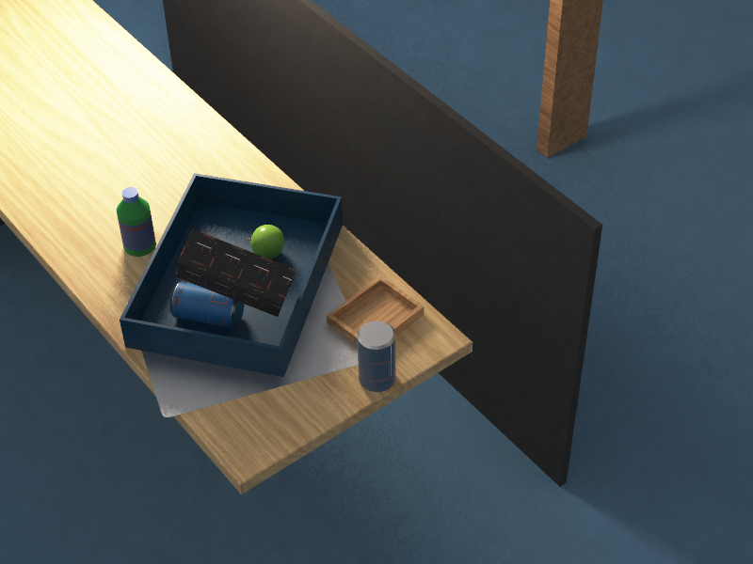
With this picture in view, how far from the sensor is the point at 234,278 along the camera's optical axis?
2.491 meters

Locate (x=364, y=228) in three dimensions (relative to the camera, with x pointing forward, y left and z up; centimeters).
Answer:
(336.9, 2.8, 12.6)

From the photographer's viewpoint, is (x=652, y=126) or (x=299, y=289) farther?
(x=652, y=126)

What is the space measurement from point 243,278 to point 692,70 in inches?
85.06

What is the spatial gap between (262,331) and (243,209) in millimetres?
329

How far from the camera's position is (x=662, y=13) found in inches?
173.34

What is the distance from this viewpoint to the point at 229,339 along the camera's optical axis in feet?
8.146

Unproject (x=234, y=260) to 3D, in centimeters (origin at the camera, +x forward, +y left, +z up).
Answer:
(250.2, 24.9, 3.7)

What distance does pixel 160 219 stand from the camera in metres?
2.806

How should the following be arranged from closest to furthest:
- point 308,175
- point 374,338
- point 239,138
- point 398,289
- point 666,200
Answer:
point 374,338 < point 398,289 < point 239,138 < point 308,175 < point 666,200

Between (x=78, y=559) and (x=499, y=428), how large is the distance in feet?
3.236

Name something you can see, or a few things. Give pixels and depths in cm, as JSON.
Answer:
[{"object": "tray", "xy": [375, 307], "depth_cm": 262.9}, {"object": "box", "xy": [234, 273], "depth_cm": 249.5}]

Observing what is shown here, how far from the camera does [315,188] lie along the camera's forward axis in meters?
3.486

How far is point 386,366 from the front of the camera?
244.4cm

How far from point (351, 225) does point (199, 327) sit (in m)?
0.887

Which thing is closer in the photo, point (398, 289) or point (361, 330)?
point (361, 330)

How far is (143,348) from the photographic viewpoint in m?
2.562

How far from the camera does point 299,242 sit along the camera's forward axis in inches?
108.27
